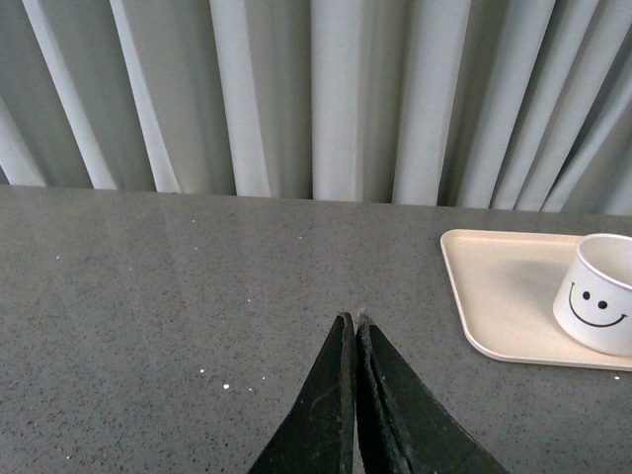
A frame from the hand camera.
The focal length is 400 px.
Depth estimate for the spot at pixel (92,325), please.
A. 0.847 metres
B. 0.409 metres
B.

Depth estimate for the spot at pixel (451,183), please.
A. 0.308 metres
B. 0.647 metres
B.

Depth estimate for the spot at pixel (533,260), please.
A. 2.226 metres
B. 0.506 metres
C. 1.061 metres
B.

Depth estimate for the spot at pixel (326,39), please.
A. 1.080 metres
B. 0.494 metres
B.

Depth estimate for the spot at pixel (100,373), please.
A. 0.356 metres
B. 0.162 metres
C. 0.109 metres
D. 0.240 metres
A.

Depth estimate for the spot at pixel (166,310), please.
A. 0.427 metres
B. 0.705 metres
A.

